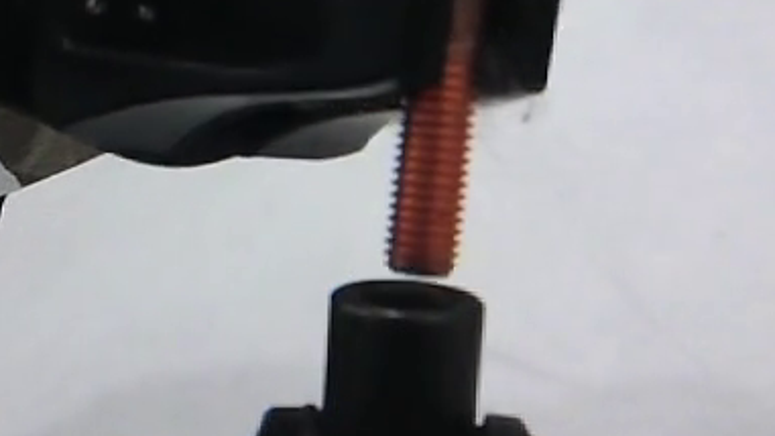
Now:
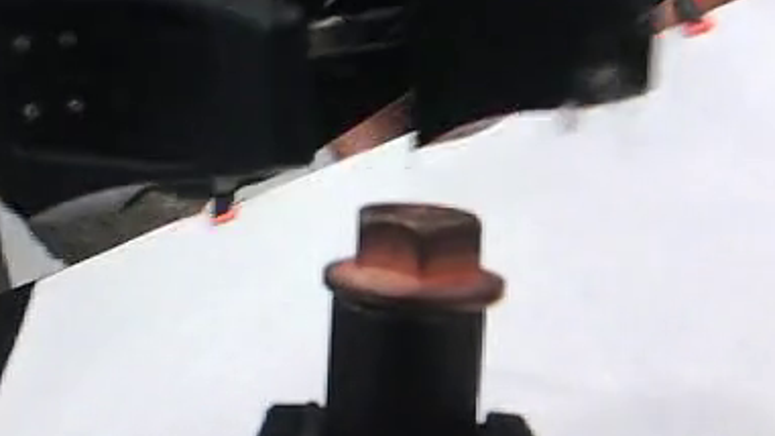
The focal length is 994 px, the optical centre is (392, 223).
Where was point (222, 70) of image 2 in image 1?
moved
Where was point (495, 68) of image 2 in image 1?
moved
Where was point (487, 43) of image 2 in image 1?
moved
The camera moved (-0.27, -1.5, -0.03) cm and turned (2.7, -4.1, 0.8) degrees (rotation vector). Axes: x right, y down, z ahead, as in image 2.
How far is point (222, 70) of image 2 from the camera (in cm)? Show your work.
Same point in image 1: it moved, so can't triangulate
Estimated depth ≈ 15.5 cm
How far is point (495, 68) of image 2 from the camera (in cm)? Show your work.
Same point in image 1: it moved, so can't triangulate
Estimated depth ≈ 15.7 cm
